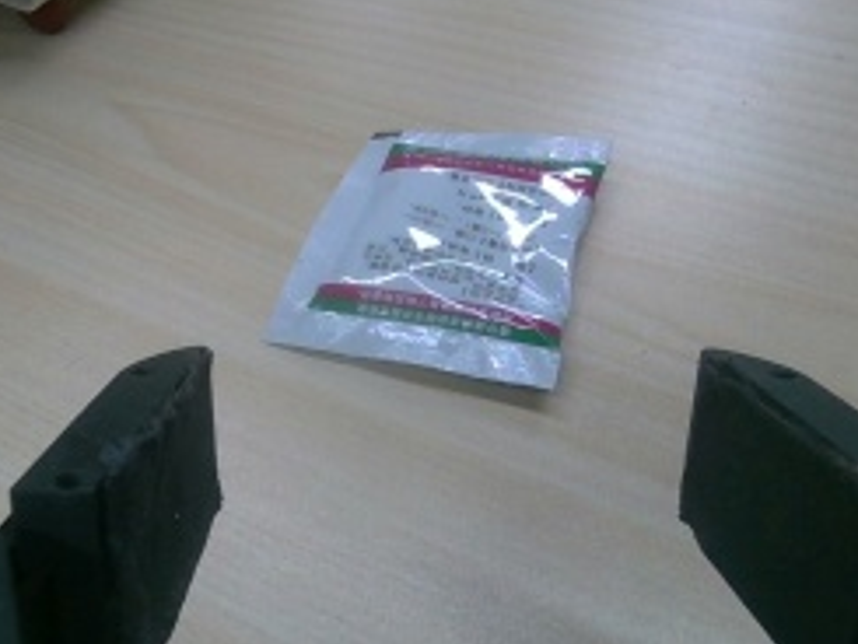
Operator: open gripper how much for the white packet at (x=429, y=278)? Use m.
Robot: 0.068
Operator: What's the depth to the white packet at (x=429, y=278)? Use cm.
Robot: 17.9
